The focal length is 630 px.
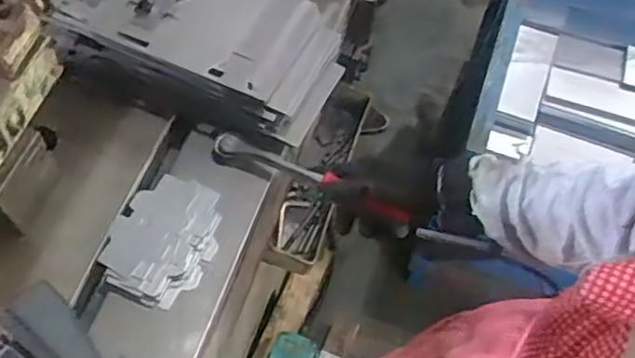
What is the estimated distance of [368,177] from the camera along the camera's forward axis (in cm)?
61.0

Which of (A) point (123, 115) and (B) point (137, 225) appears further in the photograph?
(A) point (123, 115)

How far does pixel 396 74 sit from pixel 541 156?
0.771 metres

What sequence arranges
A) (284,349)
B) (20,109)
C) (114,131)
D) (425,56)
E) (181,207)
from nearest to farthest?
(20,109) < (181,207) < (114,131) < (284,349) < (425,56)

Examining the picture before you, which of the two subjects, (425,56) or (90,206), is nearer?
(90,206)

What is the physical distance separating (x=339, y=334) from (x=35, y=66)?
3.439 feet

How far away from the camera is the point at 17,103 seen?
1.819 ft

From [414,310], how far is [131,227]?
3.811ft

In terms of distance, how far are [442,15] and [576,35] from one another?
536mm

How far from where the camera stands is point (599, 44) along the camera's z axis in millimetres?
1616

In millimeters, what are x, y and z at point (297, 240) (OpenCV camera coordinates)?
(-29, 91, 933)

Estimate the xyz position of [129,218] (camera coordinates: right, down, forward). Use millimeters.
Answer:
(-181, 38, 613)

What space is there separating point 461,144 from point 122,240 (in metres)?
1.461

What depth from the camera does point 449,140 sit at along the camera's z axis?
1.919 meters

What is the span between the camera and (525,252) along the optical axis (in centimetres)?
54.1

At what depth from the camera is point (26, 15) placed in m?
0.550

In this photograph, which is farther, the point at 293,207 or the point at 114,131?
the point at 293,207

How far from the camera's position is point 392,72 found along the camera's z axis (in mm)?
2152

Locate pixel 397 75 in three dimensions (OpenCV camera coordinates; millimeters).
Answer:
(272, -351, 2166)

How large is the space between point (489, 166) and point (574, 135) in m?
1.072

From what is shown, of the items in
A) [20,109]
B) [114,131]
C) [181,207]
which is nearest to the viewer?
[20,109]

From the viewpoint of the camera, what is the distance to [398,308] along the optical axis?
5.366 ft

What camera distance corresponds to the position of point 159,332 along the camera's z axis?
0.598 m
